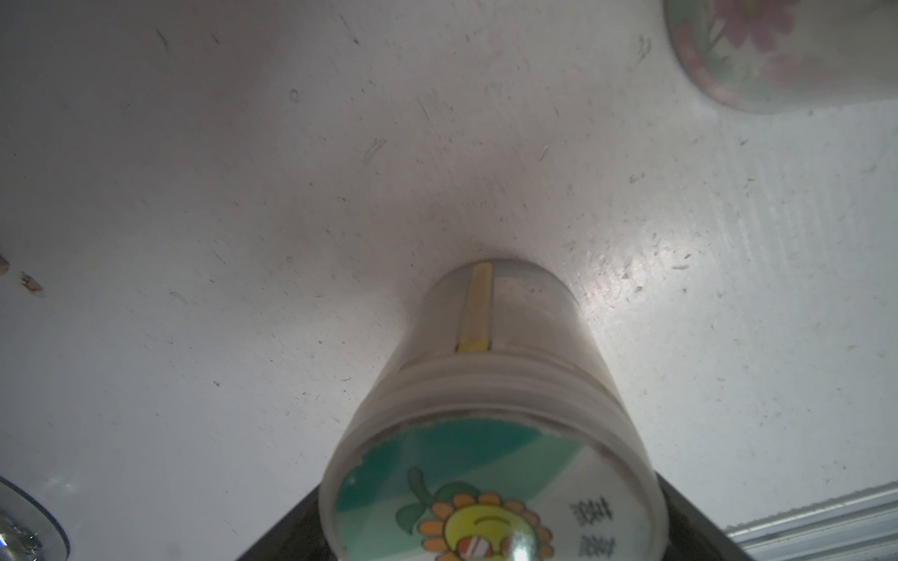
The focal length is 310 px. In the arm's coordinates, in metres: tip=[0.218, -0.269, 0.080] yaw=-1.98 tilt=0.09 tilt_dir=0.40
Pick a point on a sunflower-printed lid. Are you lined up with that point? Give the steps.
Sunflower-printed lid: pixel (469, 487)
Going straight down, the gripper lands at: (485, 361)
Error right in the picture ≈ 0.000 m
Error up in the picture ≈ 0.026 m (as if seen from straight overhead; perspective puts the point's pixel below the landing spot)
Picture right, in the arm's axes = (cos(yaw), sin(yaw)) = (cos(-1.98), sin(-1.98)) = (-0.398, -0.917)
Picture up, in the arm's axes = (-sin(yaw), cos(yaw)) = (0.917, -0.398)
Move = error right × picture right + error up × picture up = 0.000 × (-0.398, -0.917) + 0.026 × (0.917, -0.398) = (0.024, -0.010) m
Goal = tip + move = (0.218, -0.269) + (0.024, -0.010) = (0.242, -0.279) m
Length of the move = √(0.024² + (-0.010)²) = 0.026 m
Lined up (within 0.02 m)? 0.026 ≥ 0.02, so no
